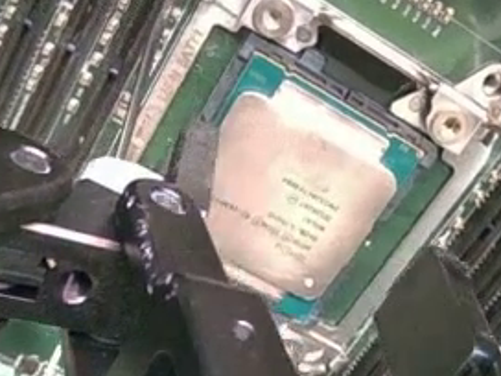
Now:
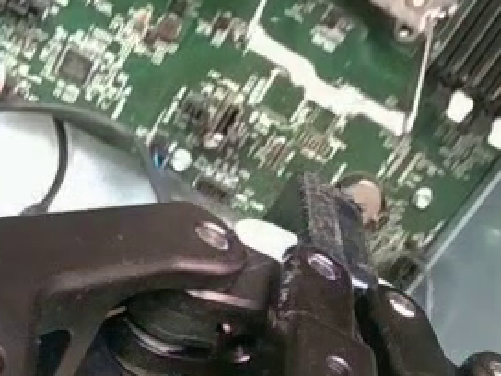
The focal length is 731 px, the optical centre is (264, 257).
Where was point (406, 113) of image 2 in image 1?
out of view
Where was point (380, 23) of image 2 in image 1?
hidden
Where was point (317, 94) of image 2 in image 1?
out of view
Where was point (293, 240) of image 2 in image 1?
moved
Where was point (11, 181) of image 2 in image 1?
out of view
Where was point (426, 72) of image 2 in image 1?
out of view
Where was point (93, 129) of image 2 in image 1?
out of view
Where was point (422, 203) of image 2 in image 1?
out of view
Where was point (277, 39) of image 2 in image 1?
out of view
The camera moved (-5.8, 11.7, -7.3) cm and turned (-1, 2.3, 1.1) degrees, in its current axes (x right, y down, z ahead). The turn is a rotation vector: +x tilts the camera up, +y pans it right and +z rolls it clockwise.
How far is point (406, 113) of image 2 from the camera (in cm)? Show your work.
Same point in image 1: out of view, so can't triangulate
Depth by eye ≈ 29.5 cm
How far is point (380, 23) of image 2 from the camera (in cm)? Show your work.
Same point in image 1: hidden, so can't triangulate
Depth by eye ≈ 27.8 cm
